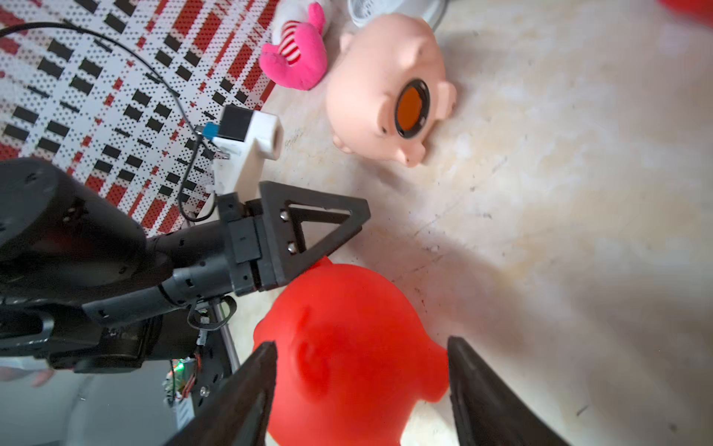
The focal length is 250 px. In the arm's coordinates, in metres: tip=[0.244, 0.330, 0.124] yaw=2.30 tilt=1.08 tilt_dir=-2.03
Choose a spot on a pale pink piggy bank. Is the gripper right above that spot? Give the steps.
Pale pink piggy bank: at (390, 90)
Spot straight below the gripper: (400, 362)
Error right in the picture ~ 0.009 m (measured in the arm's xy plane; from this camera angle, the point appears left of the landing spot)
Error up in the picture ~ 0.170 m
Picture right, in the arm's axes = (cos(yaw), sin(yaw)) = (cos(2.30), sin(2.30)) = (-0.666, 0.746)
Picture up, in the arm's axes = (-sin(yaw), cos(yaw)) = (-0.746, -0.666)
Move = error right * picture right + error up * picture up = 0.009 * (-0.666, 0.746) + 0.170 * (-0.746, -0.666) = (-0.133, -0.107) m
Target = tip + move = (0.244, 0.330) + (-0.133, -0.107) = (0.111, 0.223) m
Length of the move = sqrt((-0.133)**2 + (-0.107)**2) = 0.171 m
Lined up (within 0.02 m)? 0.171 >= 0.02, so no
